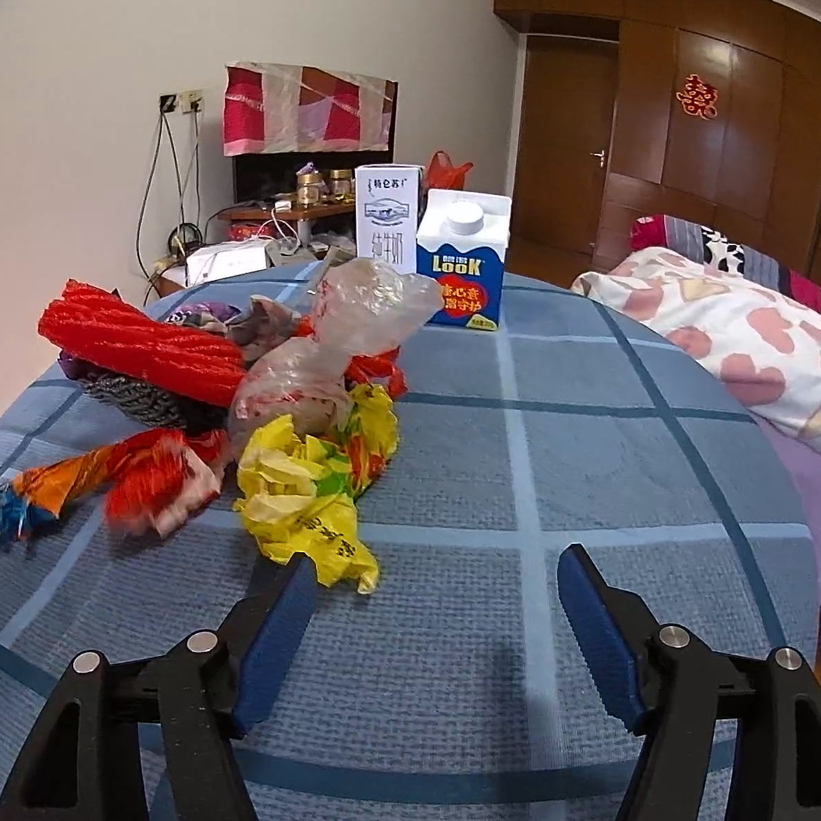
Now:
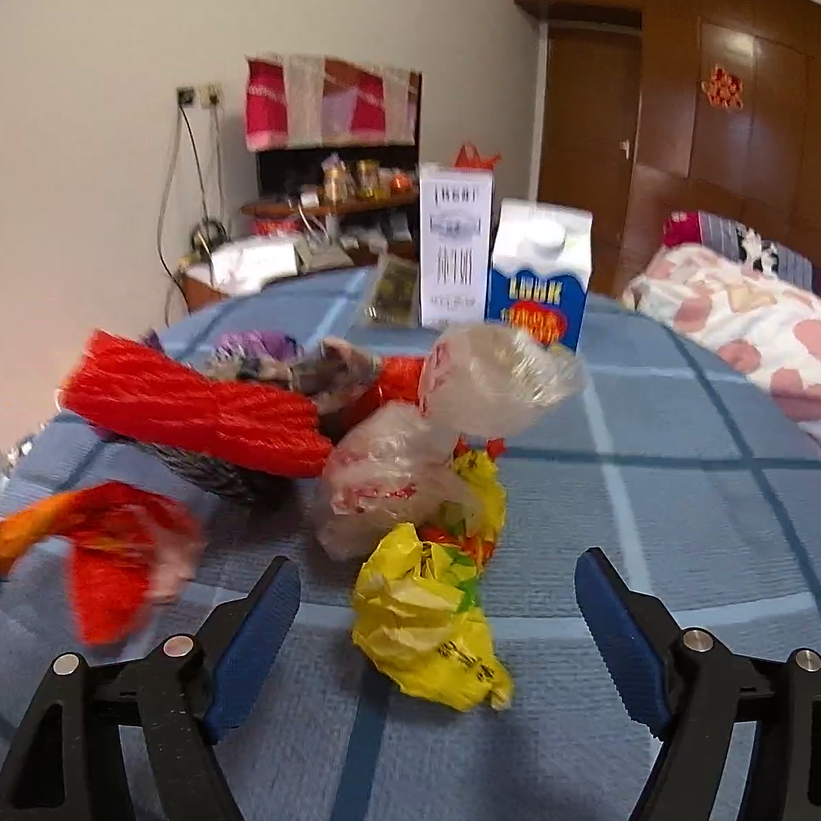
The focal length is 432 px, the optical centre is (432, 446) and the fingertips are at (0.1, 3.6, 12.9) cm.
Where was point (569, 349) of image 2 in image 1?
[490, 318]
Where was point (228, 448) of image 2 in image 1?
[161, 371]
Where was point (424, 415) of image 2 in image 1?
[315, 340]
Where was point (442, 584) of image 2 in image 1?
[311, 462]
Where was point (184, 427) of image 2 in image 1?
[127, 349]
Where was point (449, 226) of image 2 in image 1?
[381, 212]
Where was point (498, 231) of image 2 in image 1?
[425, 214]
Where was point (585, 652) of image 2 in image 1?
[461, 558]
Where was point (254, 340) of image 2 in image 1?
[202, 307]
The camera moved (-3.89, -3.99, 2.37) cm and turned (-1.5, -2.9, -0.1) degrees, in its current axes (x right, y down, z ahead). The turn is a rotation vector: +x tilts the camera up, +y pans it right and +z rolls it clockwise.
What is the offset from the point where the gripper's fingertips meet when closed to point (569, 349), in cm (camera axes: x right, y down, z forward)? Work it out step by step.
Same point in image 1: (490, 318)
Lens distortion: too large to triangulate
Depth ≈ 31.8 cm
Right of the camera ≈ 10.6 cm
Down from the camera ≈ -7.5 cm
Offset = (right, down, depth) - fingertips = (10.6, -7.5, 31.8) - (0.1, 3.6, 12.9) = (10.5, -11.1, 18.9) cm
Is that point where the fingertips would close? no
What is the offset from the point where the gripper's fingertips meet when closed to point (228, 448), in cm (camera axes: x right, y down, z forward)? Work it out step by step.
Same point in image 1: (161, 371)
Lens distortion: too large to triangulate
Depth ≈ 14.9 cm
Right of the camera ≈ -7.7 cm
Down from the camera ≈ 0.1 cm
Offset = (right, down, depth) - fingertips = (-7.7, 0.1, 14.9) - (0.1, 3.6, 12.9) = (-7.8, -3.5, 2.0) cm
Is that point where the fingertips would close? no
